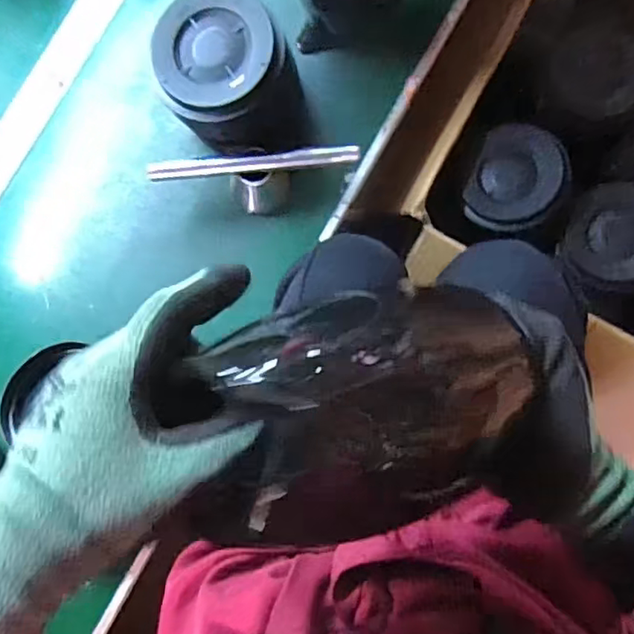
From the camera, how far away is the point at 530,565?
0.46 m

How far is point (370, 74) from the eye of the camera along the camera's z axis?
665mm

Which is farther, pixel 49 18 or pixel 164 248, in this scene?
pixel 49 18

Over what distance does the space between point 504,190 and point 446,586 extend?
0.43 m

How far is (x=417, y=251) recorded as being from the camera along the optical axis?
656 millimetres

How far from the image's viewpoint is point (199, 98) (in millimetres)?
512

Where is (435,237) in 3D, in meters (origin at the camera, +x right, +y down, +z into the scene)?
(0.126, -0.085, 0.641)

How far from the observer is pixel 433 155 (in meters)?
0.67

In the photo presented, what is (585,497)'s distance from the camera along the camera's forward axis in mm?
328

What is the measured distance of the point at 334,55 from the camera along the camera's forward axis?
0.65 m

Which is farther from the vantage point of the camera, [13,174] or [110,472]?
[13,174]

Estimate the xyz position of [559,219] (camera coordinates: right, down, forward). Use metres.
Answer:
(0.267, -0.108, 0.672)

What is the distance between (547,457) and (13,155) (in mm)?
588

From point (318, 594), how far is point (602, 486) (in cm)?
21.4

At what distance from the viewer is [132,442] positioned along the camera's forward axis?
8.97 inches

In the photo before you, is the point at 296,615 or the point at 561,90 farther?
the point at 561,90

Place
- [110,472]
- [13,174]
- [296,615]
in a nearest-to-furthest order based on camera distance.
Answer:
1. [110,472]
2. [296,615]
3. [13,174]

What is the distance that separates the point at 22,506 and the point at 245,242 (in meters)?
0.44

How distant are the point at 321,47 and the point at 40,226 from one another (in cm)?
35.7

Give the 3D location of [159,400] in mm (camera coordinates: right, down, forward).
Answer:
(-66, 35, 244)

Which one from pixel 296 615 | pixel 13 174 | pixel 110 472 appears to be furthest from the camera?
pixel 13 174

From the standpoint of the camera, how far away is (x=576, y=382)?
1.090ft

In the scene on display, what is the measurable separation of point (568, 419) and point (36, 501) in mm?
267
